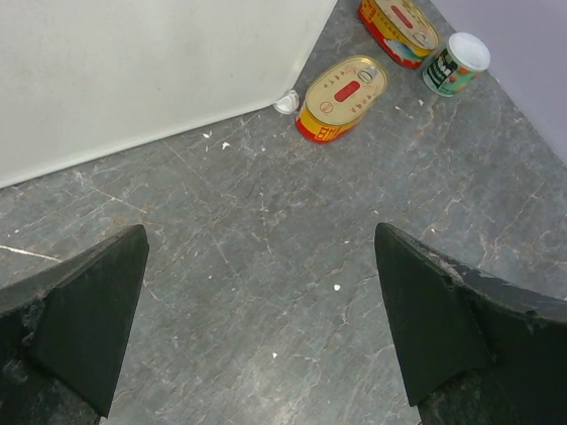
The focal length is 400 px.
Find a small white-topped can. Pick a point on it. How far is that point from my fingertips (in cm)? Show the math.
Where the fingertips would meet: pixel (259, 233), depth ≈ 14.9 cm
Small white-topped can: pixel (457, 64), depth ≈ 55.4 cm
Forward = object depth − fingertip depth = 55.4 − 14.9 = 40.5 cm
Right of the fingertips ≈ 27.4 cm
Down from the fingertips ≈ -18.6 cm
Total distance = √(forward² + right² + down²) = √(40.5² + 27.4² + (-18.6)²) = 52.3 cm
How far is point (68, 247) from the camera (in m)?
0.368
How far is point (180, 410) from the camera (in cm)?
33.5
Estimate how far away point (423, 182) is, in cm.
52.1
